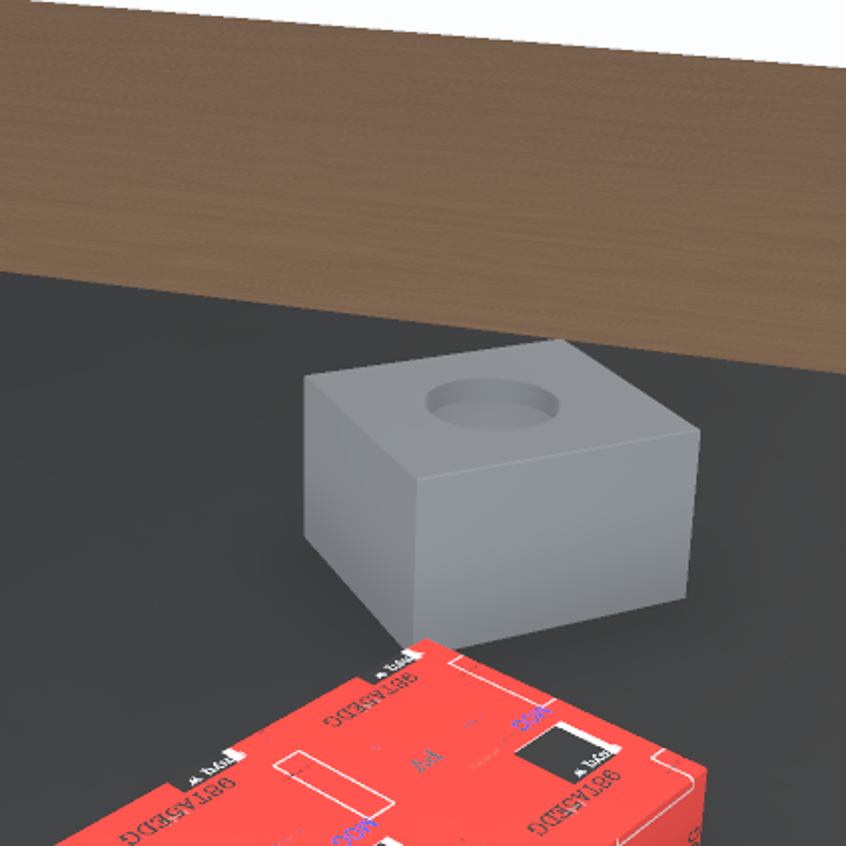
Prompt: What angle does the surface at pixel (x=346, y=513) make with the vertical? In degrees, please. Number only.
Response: 0

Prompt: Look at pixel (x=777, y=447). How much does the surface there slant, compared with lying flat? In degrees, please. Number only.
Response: 0

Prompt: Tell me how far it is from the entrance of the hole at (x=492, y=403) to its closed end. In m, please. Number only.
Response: 0.009

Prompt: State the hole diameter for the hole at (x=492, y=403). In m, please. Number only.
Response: 0.047

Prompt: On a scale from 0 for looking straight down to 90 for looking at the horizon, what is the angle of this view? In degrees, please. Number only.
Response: 67

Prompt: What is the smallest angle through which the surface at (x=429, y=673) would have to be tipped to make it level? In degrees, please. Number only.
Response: 0

